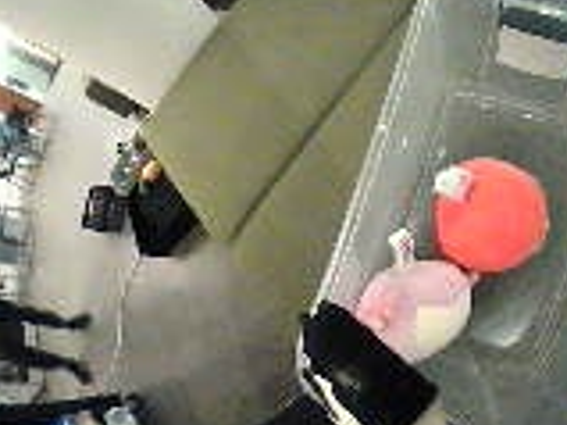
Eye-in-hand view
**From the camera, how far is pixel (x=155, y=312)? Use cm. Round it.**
125

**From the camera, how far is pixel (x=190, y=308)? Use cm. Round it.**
114

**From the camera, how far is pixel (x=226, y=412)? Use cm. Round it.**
93

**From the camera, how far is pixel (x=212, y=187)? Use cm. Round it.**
58

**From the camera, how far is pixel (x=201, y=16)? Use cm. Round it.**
95

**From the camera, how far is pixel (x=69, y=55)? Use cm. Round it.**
69

